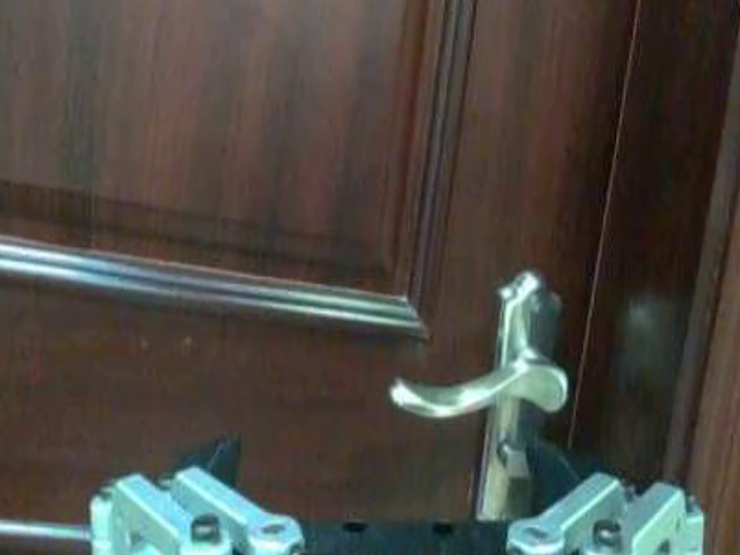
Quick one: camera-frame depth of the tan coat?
I'd need a view that shows the tan coat, and this one doesn't.
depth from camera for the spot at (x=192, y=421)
The camera is 0.394 m from the spot at (x=192, y=421).
